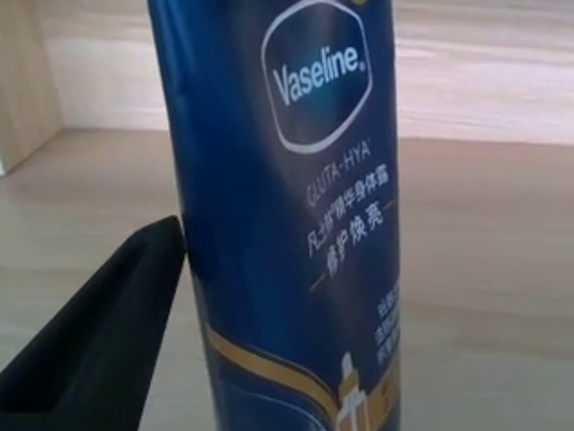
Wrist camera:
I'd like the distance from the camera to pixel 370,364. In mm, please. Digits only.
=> 116
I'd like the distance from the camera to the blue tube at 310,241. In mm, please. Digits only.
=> 105
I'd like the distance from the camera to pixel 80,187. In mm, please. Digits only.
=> 424
